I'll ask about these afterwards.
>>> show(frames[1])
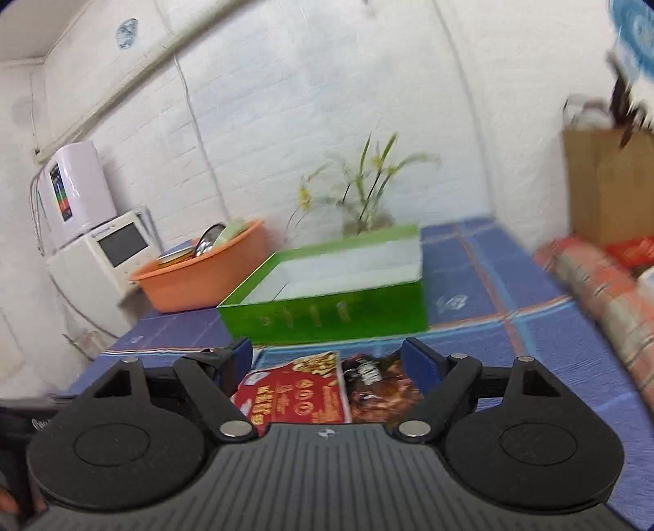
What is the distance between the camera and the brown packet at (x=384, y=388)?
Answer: 23 cm.
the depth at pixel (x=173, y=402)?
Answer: 8 cm.
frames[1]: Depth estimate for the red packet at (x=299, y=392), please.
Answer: 25 cm.
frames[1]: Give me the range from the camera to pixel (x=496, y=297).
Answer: 35 cm.
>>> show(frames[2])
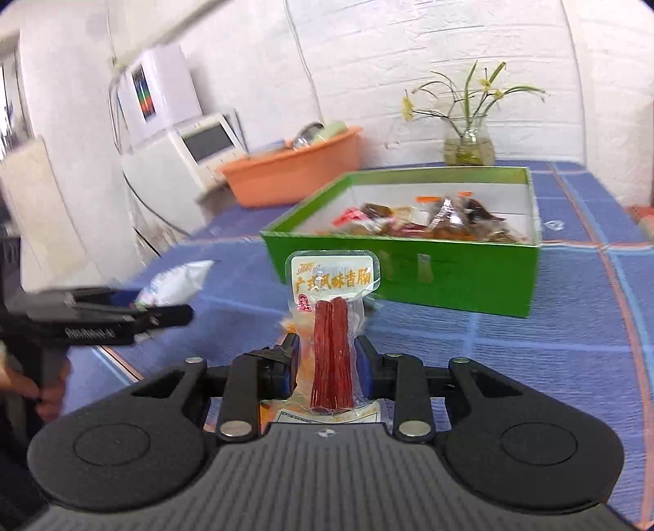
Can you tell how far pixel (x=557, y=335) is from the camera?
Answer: 19 cm.
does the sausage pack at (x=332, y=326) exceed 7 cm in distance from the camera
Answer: Yes.
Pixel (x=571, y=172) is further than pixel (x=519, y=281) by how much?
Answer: 25 cm.
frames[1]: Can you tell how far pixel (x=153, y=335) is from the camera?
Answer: 57 cm.
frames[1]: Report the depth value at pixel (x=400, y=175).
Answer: 66 cm.
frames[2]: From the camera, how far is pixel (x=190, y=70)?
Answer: 83 cm.
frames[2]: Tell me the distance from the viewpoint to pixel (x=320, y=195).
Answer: 42 cm.
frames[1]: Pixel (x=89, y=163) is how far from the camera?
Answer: 68 cm.
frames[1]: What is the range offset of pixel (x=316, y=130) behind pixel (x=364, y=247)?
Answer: 12 cm.
